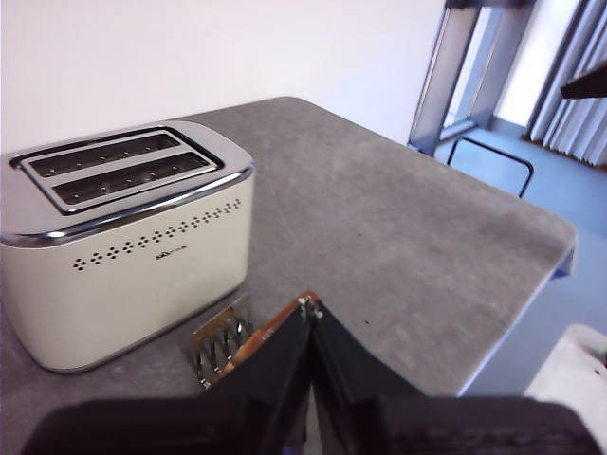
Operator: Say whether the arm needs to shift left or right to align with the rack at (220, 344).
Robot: left
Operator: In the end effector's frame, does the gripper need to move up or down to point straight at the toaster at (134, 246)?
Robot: down
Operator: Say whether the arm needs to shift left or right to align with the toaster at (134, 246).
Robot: left
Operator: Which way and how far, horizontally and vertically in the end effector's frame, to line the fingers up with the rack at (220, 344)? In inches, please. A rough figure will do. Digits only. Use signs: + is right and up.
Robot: -4, -9
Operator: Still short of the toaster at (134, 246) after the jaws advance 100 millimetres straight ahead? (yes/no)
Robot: Yes
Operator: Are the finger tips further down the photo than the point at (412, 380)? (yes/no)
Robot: No
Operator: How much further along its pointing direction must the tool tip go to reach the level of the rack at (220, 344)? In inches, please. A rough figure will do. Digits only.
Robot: 11
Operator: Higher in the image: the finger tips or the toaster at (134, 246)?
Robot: The toaster at (134, 246)
